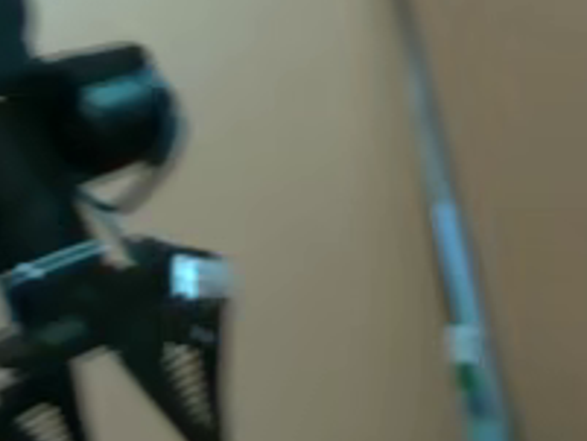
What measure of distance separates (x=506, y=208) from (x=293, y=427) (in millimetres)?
326

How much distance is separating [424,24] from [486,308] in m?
0.315

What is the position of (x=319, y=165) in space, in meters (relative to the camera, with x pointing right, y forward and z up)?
(0.029, 1.030, 0.062)

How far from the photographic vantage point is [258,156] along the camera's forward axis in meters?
0.996

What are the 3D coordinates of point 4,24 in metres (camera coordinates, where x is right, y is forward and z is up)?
(-0.142, 0.464, 0.096)

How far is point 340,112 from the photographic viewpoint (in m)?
1.039

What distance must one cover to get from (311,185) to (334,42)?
6.32 inches

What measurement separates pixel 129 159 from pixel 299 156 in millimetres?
512

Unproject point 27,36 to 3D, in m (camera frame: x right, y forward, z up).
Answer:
(-0.133, 0.474, 0.093)

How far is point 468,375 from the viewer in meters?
1.093

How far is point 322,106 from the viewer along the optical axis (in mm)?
1029

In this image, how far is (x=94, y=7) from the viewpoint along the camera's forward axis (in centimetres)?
91.3

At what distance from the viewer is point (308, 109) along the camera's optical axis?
1022 mm

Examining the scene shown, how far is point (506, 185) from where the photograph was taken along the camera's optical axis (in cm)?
95.8

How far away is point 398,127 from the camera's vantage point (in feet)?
3.535

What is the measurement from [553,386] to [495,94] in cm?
30.3

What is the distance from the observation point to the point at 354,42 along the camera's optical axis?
1.048 meters

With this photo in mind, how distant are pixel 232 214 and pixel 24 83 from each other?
0.523m
